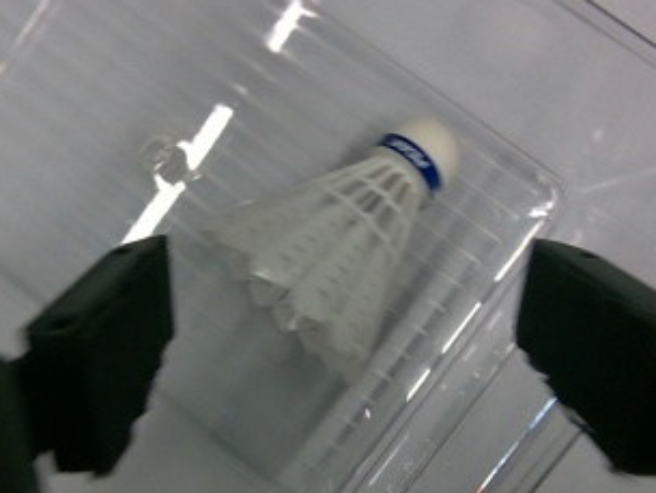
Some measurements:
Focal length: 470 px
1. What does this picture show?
It shows a white shuttlecock lying in a clear plastic container, seen between two dark gripper fingers.
2. Estimate depth: pixel 250,181. Measure in millimeters.
About 170 mm
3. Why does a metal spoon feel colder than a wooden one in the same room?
Metal conducts heat away from your hand faster than wood does.
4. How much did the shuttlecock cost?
I can't tell its price from the photo.
5. Which is at a greater distance from the camera, the shuttlecock at 336,244 or pixel 558,46?
Pixel 558,46
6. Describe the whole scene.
A white shuttlecock with a blue band around its base lies on its side in a clear plastic container with ridges. Bright reflections shine off the plastic, and the surface around it looks pale grey. Dark gripper fingers show at the left and right edges.
